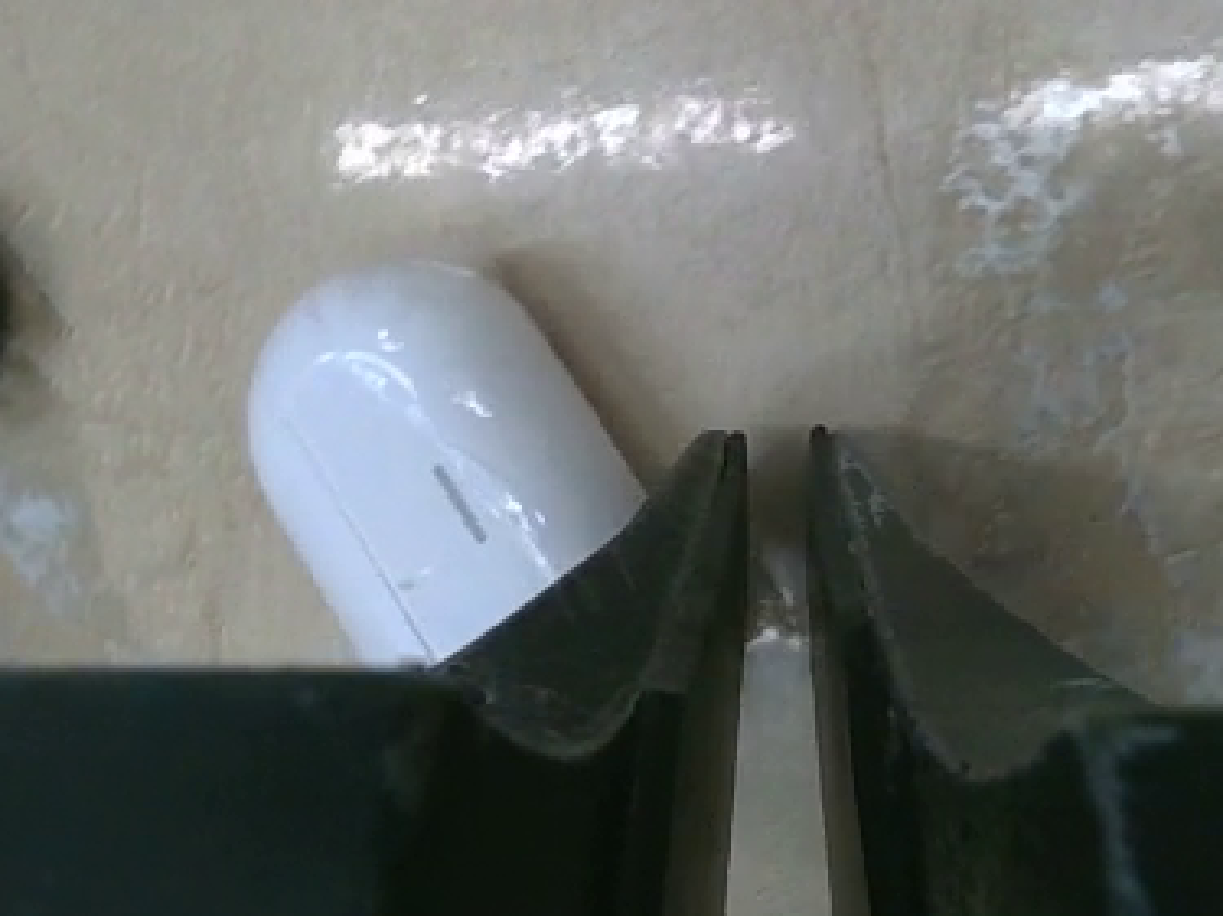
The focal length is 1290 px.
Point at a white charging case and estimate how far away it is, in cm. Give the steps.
Location: (441, 474)
Endpoints: (288, 535), (557, 356)
Size in pixels = sqrt((557 - 288)**2 + (535 - 356)**2) = 323 px
Physical size ~ 4.0 cm
Depth = focal length * physical size / size in pixels = 1290 * 4.0 / 323 = 16.0 cm
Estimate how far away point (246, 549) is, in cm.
18.0
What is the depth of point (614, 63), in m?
0.16
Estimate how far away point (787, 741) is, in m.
0.16
